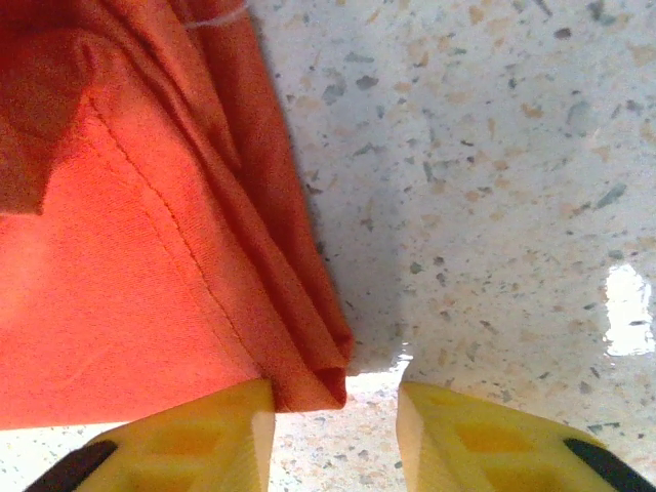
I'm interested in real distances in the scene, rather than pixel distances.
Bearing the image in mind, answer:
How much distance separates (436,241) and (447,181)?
0.037 ft

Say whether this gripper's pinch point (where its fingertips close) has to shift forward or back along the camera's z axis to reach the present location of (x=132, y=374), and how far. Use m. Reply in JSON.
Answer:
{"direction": "forward", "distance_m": 0.020}

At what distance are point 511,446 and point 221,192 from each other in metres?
0.068

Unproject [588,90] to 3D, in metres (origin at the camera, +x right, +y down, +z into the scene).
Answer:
(0.039, -0.024, 0.060)

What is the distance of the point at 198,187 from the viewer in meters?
0.073

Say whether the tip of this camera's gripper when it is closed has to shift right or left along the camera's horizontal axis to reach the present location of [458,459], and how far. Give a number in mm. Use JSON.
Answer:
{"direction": "right", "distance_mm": 18}

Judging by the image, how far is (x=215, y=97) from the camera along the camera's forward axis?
0.069 metres

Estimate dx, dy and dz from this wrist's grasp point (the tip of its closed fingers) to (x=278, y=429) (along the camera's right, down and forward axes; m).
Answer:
(-0.015, 0.014, 0.015)

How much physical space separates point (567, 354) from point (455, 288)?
0.024m

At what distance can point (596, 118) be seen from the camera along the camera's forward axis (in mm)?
61

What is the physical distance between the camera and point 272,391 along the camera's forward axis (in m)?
0.091

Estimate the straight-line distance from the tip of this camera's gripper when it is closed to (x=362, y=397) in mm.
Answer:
7

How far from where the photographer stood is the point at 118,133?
7.0cm

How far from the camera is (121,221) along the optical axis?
0.295 feet

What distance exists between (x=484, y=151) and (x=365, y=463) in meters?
0.081

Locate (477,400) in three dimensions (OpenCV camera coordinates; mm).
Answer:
(29, 29, 77)

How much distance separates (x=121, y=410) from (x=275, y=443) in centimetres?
5.0

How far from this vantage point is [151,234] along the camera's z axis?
8.9 cm

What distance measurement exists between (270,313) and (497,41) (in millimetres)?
63

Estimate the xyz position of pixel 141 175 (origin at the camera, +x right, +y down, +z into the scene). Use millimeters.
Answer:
(-35, -14, 75)

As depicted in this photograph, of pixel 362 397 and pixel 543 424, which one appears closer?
pixel 543 424

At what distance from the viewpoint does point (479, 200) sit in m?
0.070

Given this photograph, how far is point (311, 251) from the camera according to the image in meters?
0.082

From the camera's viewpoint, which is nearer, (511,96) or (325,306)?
(511,96)
